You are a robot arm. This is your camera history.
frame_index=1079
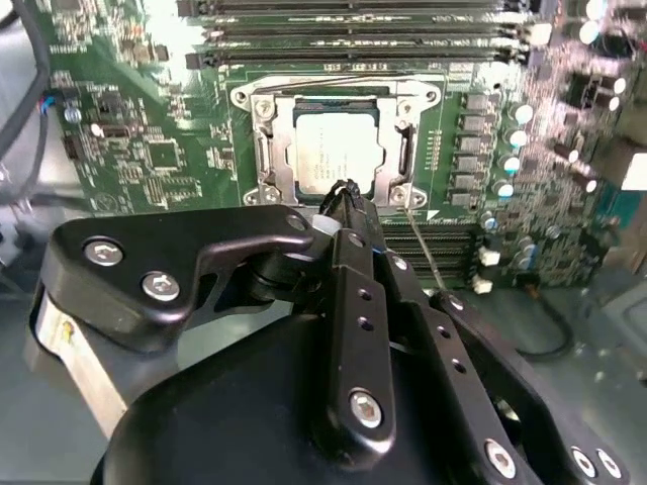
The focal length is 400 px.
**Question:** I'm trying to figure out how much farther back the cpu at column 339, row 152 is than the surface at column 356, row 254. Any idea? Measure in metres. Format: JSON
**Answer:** {"answer_m": 0.089}

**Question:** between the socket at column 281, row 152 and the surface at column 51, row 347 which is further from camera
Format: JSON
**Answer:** {"answer": "socket at column 281, row 152"}

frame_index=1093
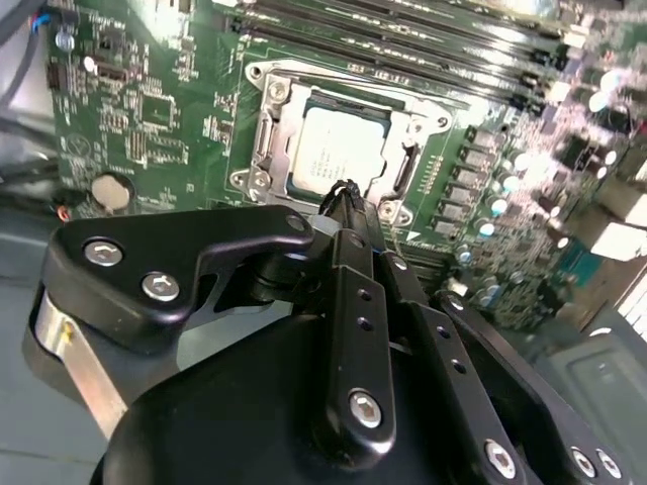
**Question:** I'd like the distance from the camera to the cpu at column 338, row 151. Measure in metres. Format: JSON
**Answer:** {"answer_m": 0.200}

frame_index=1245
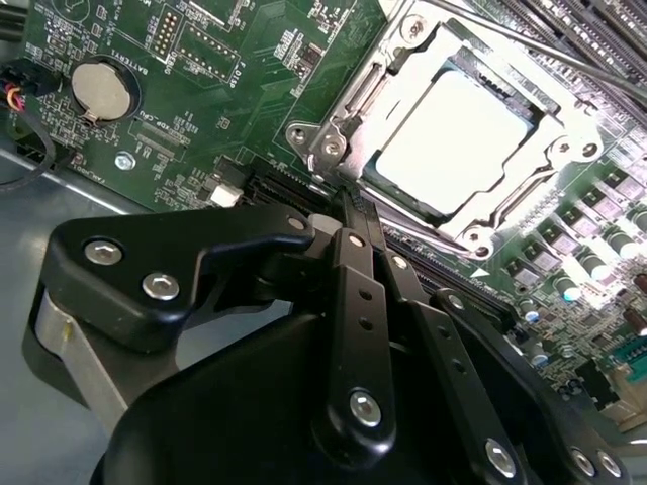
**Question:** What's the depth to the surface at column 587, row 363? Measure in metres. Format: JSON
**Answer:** {"answer_m": 0.212}

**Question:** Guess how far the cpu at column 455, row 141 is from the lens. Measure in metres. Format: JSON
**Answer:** {"answer_m": 0.142}

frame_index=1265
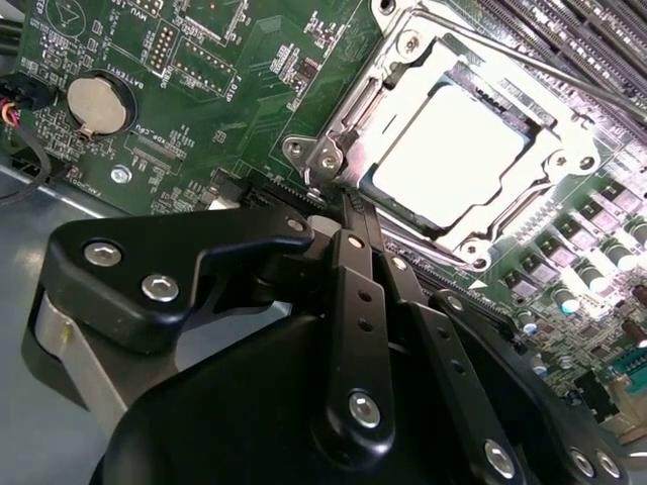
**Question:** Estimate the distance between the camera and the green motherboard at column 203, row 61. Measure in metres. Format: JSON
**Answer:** {"answer_m": 0.135}

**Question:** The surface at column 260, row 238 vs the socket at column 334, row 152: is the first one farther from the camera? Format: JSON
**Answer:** {"answer": false}

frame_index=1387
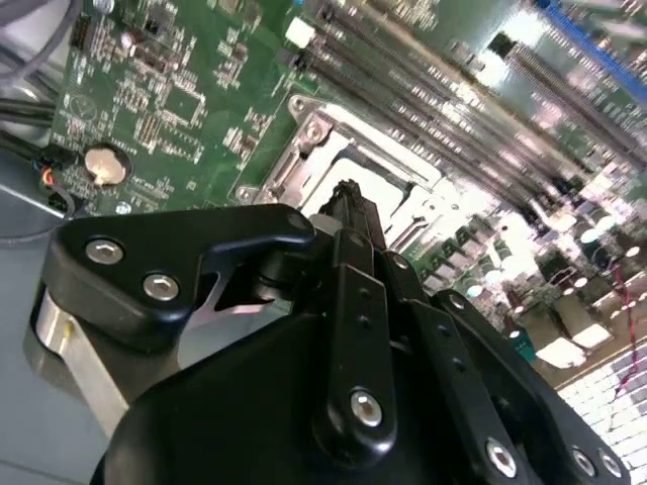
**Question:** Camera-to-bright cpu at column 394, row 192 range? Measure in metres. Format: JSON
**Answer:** {"answer_m": 0.198}

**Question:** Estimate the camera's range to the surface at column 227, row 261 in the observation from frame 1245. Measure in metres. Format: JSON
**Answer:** {"answer_m": 0.096}

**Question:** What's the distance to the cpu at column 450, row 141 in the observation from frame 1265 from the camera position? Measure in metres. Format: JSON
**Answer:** {"answer_m": 0.138}

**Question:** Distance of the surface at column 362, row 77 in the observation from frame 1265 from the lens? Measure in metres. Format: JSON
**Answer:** {"answer_m": 0.132}

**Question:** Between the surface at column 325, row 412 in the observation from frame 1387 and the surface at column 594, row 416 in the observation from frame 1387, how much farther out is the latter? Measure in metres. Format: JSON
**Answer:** {"answer_m": 0.147}

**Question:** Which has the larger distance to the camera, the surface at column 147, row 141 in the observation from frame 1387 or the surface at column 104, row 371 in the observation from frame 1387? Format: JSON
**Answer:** {"answer": "surface at column 147, row 141 in the observation from frame 1387"}

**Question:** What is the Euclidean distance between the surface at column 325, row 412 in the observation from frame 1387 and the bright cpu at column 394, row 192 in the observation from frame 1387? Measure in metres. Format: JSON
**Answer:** {"answer_m": 0.148}

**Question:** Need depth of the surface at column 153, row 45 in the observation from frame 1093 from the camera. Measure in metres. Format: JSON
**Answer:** {"answer_m": 0.184}

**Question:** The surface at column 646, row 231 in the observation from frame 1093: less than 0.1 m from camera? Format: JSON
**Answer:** {"answer": false}

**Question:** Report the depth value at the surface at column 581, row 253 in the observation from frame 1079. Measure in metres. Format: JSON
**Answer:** {"answer_m": 0.242}

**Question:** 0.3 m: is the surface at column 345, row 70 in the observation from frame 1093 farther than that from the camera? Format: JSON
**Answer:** {"answer": false}

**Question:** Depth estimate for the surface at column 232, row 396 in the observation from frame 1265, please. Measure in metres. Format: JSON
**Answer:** {"answer_m": 0.065}

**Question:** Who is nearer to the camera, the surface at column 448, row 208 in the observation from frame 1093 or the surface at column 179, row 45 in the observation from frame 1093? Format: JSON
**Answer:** {"answer": "surface at column 179, row 45 in the observation from frame 1093"}

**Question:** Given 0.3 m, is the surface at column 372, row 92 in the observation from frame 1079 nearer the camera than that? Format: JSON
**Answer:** {"answer": true}

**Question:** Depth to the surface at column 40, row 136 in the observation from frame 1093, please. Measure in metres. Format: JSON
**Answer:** {"answer_m": 0.222}

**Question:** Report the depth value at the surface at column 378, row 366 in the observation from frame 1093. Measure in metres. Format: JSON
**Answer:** {"answer_m": 0.075}

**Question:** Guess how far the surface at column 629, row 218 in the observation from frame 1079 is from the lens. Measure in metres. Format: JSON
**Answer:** {"answer_m": 0.217}

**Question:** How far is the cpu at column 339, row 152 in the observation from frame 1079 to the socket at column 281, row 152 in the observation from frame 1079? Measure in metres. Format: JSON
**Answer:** {"answer_m": 0.030}

